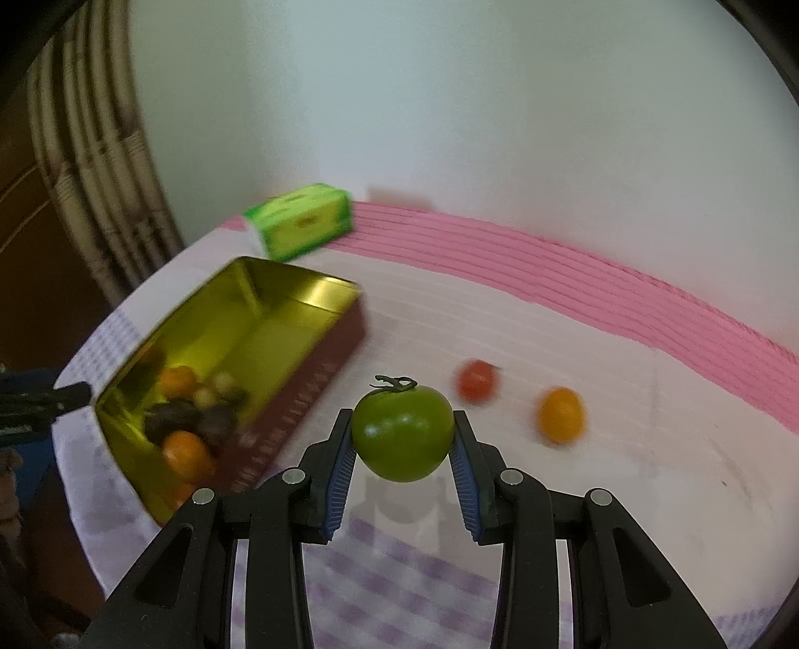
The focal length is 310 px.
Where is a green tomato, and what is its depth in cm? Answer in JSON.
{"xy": [403, 424], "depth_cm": 9.8}
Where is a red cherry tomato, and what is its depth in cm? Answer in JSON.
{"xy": [478, 377], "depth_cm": 20.9}
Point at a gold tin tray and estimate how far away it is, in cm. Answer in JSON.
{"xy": [259, 316], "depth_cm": 30.2}
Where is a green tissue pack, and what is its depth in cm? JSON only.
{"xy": [298, 221], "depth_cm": 35.5}
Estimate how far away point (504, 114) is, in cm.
29.4
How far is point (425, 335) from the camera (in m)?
0.273
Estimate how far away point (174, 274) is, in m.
0.398
